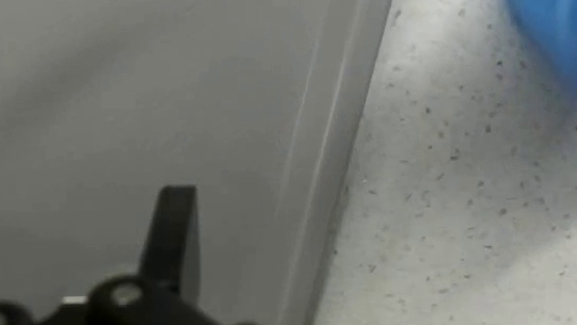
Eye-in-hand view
From where the picture was taken, the spot at pixel (x=401, y=14) is about 11.5 inches away.
Measured from the camera, the spot at pixel (x=459, y=153) is 12.4 inches away.
The z-distance from the camera to the spot at pixel (x=428, y=218) is 12.8 inches.
The estimated depth of the spot at pixel (x=383, y=117) from the camera is 12.1 inches.
